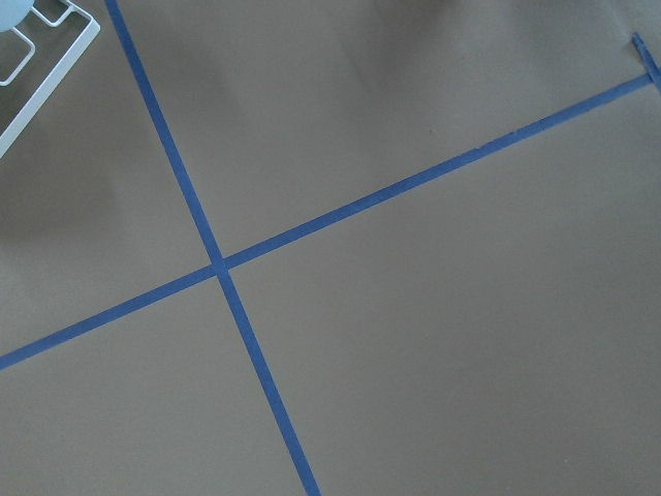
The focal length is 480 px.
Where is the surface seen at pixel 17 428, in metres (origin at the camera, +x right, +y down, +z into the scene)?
(-0.245, 0.139, 0.373)

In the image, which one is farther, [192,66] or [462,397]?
[192,66]

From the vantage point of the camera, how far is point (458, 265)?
0.385 meters

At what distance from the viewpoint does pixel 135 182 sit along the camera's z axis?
0.398m

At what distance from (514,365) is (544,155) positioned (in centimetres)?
17.2

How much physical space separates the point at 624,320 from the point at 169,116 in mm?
404

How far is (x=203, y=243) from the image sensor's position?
390 mm

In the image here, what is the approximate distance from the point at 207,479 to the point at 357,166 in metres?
0.273

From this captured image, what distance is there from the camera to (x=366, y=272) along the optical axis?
38.6 centimetres

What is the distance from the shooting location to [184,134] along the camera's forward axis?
40.2 cm

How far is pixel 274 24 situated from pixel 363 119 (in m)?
0.115

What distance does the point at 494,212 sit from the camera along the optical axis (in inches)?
15.37

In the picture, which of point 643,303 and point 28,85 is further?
point 28,85

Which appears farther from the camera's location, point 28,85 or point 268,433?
point 28,85

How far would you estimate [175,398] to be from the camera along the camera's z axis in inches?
14.76

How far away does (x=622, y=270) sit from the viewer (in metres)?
0.382

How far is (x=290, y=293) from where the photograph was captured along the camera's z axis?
0.385m

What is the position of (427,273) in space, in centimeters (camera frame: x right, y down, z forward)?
(7.7, 1.8, 38.5)

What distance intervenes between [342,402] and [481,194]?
200 mm

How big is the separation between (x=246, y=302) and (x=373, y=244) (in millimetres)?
112

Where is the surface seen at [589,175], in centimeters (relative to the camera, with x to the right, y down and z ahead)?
(21.1, -6.2, 39.3)
